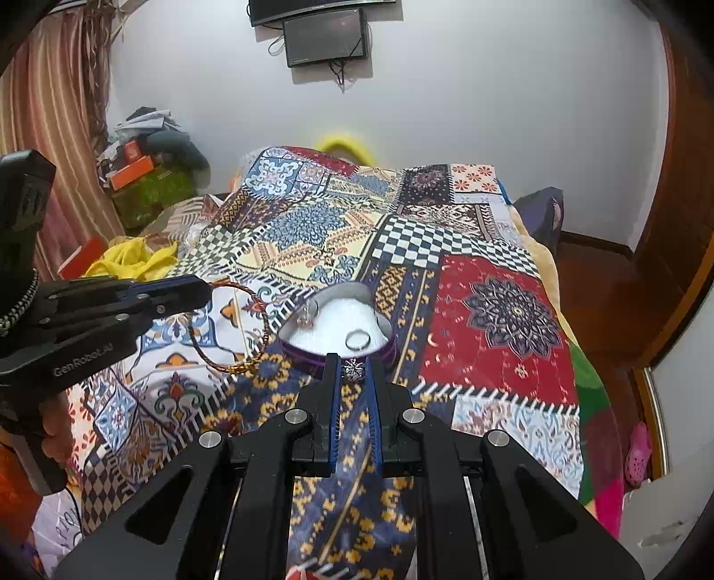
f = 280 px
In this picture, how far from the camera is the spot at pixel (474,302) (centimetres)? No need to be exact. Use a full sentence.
Measured from the camera, the spot at pixel (474,302) is 26 centimeters away.

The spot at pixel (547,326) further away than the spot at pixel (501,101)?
nope

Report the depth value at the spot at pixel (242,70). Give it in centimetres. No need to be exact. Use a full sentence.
The spot at pixel (242,70) lies at roughly 105 centimeters from the camera.

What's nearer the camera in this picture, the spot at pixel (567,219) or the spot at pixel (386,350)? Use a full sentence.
Between the spot at pixel (567,219) and the spot at pixel (386,350), the one that comes first in depth is the spot at pixel (386,350).

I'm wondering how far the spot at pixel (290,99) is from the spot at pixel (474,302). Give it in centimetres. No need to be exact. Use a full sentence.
A string stretched from the spot at pixel (474,302) to the spot at pixel (290,99) would measure 143 centimeters.

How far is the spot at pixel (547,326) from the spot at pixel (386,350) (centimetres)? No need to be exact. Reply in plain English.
Straight-line distance, the spot at pixel (547,326) to the spot at pixel (386,350): 18 centimeters.

